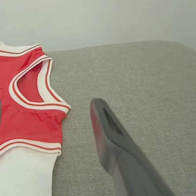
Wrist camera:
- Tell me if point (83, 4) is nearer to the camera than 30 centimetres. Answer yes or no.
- no
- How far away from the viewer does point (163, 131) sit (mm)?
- around 295 millimetres
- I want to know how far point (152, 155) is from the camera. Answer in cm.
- around 26.7 centimetres
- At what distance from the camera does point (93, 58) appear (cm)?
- around 44.5 centimetres
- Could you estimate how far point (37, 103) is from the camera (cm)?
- around 31.3 centimetres
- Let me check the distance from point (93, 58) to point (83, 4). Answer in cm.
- around 24.4 centimetres
